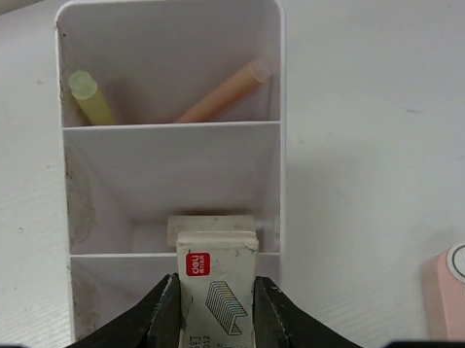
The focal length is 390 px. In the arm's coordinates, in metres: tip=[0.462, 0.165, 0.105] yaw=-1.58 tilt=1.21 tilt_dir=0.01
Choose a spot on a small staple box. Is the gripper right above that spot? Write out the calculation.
Small staple box: pixel (218, 330)
Where the gripper would land: (216, 285)
Error right in the image ≈ 0.001 m
Error up in the image ≈ -0.017 m
Image right, in the arm's axes = (cos(yaw), sin(yaw)) = (cos(-1.58), sin(-1.58)) = (-0.009, -1.000)
Image up, in the arm's axes = (-sin(yaw), cos(yaw)) = (1.000, -0.009)
Move = error right × image right + error up × image up = 0.001 × (-0.009, -1.000) + (-0.017) × (1.000, -0.009) = (-0.017, -0.001) m
New position = tip + move = (0.462, 0.165) + (-0.017, -0.001) = (0.445, 0.164) m
Length of the move = √((-0.017)² + (-0.001)²) = 0.017 m
Lined up (within 0.02 m)? 0.017 < 0.02, so yes
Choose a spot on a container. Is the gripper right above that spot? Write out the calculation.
Container: pixel (170, 49)
Where the gripper would land: (216, 285)
Error right in the image ≈ -0.020 m
Error up in the image ≈ 0.110 m
Image right, in the arm's axes = (cos(yaw), sin(yaw)) = (cos(-1.58), sin(-1.58)) = (-0.009, -1.000)
Image up, in the arm's axes = (-sin(yaw), cos(yaw)) = (1.000, -0.009)
Move = error right × image right + error up × image up = -0.020 × (-0.009, -1.000) + 0.110 × (1.000, -0.009) = (0.110, 0.019) m
New position = tip + move = (0.462, 0.165) + (0.110, 0.019) = (0.572, 0.184) m
Length of the move = √(0.110² + 0.019²) = 0.112 m
Lined up (within 0.02 m)? 0.112 ≥ 0.02, so no
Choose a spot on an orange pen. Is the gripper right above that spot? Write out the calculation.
Orange pen: pixel (225, 89)
Where the gripper would land: (216, 285)
Error right in the image ≈ 0.004 m
Error up in the image ≈ 0.099 m
Image right, in the arm's axes = (cos(yaw), sin(yaw)) = (cos(-1.58), sin(-1.58)) = (-0.009, -1.000)
Image up, in the arm's axes = (-sin(yaw), cos(yaw)) = (1.000, -0.009)
Move = error right × image right + error up × image up = 0.004 × (-0.009, -1.000) + 0.099 × (1.000, -0.009) = (0.099, -0.005) m
New position = tip + move = (0.462, 0.165) + (0.099, -0.005) = (0.561, 0.160) m
Length of the move = √(0.099² + (-0.005)²) = 0.099 m
Lined up (within 0.02 m)? 0.099 ≥ 0.02, so no
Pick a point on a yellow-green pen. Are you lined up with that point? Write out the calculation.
Yellow-green pen: pixel (88, 96)
Where the gripper would land: (216, 285)
Error right in the image ≈ -0.055 m
Error up in the image ≈ 0.080 m
Image right, in the arm's axes = (cos(yaw), sin(yaw)) = (cos(-1.58), sin(-1.58)) = (-0.009, -1.000)
Image up, in the arm's axes = (-sin(yaw), cos(yaw)) = (1.000, -0.009)
Move = error right × image right + error up × image up = -0.055 × (-0.009, -1.000) + 0.080 × (1.000, -0.009) = (0.080, 0.054) m
New position = tip + move = (0.462, 0.165) + (0.080, 0.054) = (0.542, 0.219) m
Length of the move = √(0.080² + 0.054²) = 0.097 m
Lined up (within 0.02 m)? 0.097 ≥ 0.02, so no
